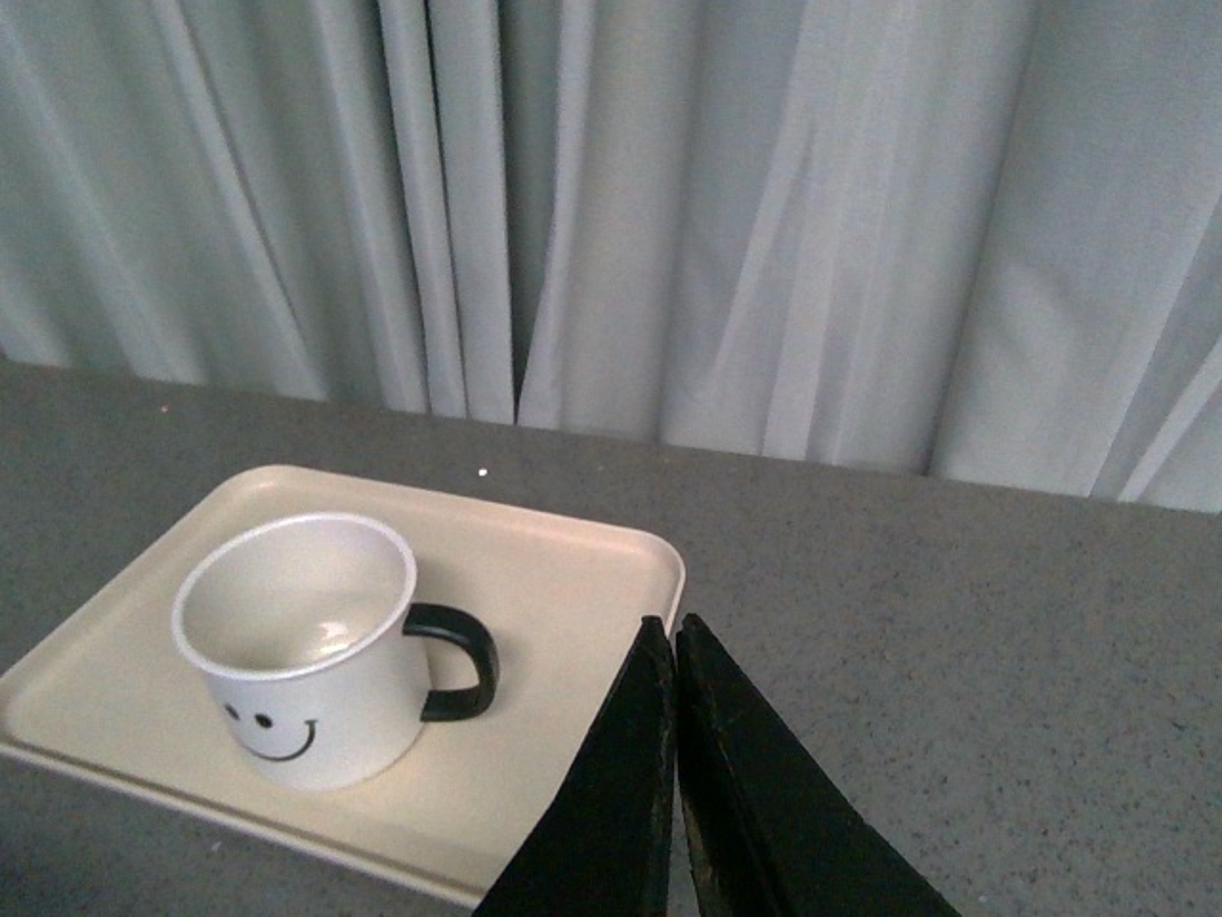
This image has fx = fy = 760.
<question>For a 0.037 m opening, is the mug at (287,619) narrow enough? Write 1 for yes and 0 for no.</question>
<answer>0</answer>
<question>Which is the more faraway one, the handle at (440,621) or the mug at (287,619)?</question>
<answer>The mug.</answer>
